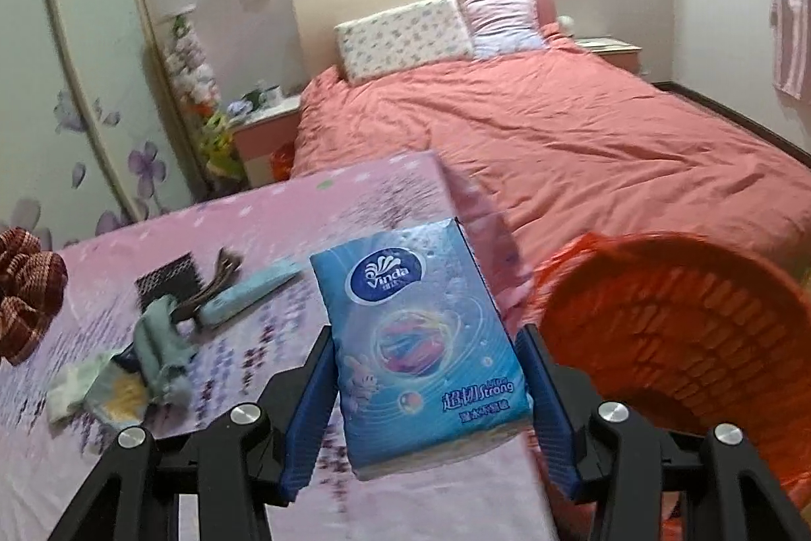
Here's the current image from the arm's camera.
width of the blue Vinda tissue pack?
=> Just about 4.6 cm.
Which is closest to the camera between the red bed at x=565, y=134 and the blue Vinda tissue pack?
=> The nearer one is the blue Vinda tissue pack.
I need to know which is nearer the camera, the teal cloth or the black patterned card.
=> It looks like the teal cloth is nearer.
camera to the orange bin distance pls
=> The depth is 35.3 cm.
